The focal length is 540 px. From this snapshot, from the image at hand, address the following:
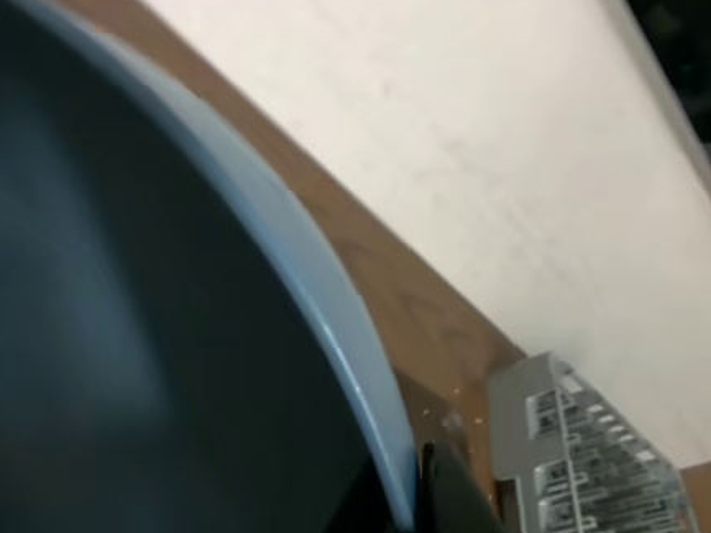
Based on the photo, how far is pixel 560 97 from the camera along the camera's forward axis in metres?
0.584

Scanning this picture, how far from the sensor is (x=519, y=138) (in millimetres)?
625

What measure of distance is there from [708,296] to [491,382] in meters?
0.363

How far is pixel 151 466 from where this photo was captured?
13.4cm

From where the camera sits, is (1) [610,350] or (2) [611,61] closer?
(2) [611,61]

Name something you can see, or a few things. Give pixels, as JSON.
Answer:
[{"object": "plate", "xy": [132, 309]}]

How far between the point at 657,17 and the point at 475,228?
325 millimetres

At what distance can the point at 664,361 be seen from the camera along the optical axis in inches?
33.94

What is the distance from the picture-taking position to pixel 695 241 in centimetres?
69.0

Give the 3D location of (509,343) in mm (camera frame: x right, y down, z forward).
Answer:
(261, 130, 877)

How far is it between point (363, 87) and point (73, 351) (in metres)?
0.531

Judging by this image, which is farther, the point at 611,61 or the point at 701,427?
the point at 701,427

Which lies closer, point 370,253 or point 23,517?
point 23,517

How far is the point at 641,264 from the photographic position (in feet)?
2.390

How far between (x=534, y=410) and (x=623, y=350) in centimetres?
29.6

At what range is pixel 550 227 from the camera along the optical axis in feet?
2.312

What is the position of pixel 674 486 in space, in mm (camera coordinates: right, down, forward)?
(582, 403, 904)

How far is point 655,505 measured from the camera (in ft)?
2.883
